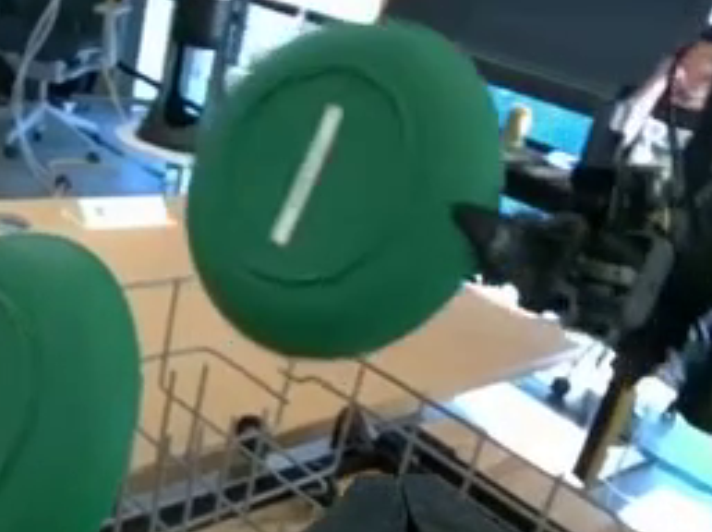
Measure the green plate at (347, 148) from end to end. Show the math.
True size ≈ 22.6 cm
Endpoints: (344, 26), (344, 356)
Size in the image = 356 - 26 = 330 px
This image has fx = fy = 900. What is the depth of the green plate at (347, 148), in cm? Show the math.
Depth = focal length * true size / size in the image = 900 * 22.6 / 330 = 61.6 cm
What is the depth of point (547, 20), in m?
3.007
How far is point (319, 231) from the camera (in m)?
0.601
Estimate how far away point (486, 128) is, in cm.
57.6
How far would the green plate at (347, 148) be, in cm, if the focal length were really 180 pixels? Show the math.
Depth = focal length * true size / size in the image = 180 * 22.6 / 330 = 12.3 cm
